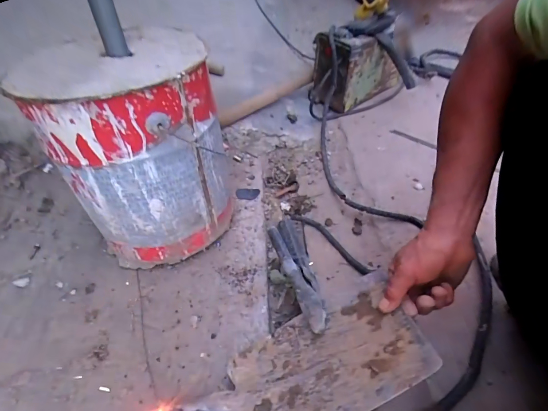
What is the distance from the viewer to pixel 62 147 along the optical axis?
0.439 m

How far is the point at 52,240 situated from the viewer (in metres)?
0.700

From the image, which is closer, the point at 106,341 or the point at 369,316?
the point at 369,316

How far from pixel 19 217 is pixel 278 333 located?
66.1 centimetres

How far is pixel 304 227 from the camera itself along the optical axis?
0.700 m

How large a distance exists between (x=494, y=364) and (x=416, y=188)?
37.8cm

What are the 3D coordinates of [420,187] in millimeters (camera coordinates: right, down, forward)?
(335, -42, 746)

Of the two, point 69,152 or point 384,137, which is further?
point 384,137

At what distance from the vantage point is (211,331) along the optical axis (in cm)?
55.3

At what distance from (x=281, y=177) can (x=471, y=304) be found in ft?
1.567

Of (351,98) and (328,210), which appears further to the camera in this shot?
(351,98)

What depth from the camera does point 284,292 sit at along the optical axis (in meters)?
0.639

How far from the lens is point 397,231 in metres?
0.668

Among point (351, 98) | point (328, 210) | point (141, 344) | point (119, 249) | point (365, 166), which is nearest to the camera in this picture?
point (141, 344)

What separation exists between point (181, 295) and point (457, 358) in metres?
0.467

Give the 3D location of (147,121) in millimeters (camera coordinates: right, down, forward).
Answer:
(-165, -111, 426)

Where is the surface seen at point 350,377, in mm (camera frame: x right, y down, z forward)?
(92, 205, 391)

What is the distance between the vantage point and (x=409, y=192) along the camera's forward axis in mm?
733

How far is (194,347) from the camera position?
21.09 inches

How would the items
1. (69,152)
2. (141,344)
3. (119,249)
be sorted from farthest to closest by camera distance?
(119,249) > (141,344) > (69,152)

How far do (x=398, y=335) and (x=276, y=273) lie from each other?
0.998ft

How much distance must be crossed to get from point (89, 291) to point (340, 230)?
0.504 metres

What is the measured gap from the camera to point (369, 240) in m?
0.667
